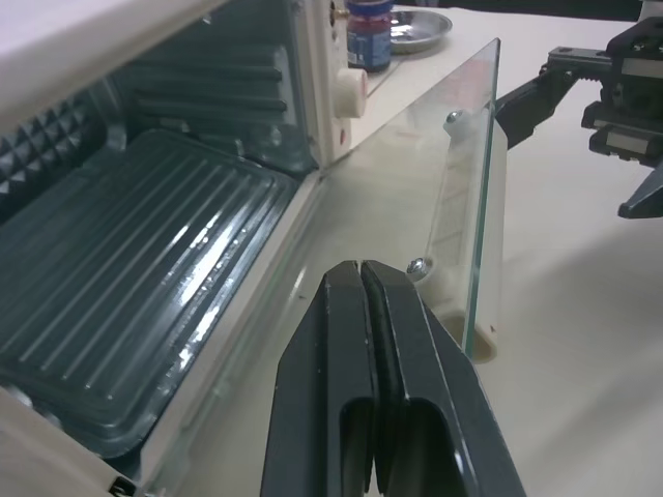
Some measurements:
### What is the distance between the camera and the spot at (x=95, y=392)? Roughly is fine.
19 centimeters

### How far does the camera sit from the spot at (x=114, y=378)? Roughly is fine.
20 centimeters

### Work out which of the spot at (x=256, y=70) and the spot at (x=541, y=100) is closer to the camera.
the spot at (x=541, y=100)

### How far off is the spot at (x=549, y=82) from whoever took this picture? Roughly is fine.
23 centimeters

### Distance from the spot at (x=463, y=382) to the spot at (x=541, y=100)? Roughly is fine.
23 centimeters

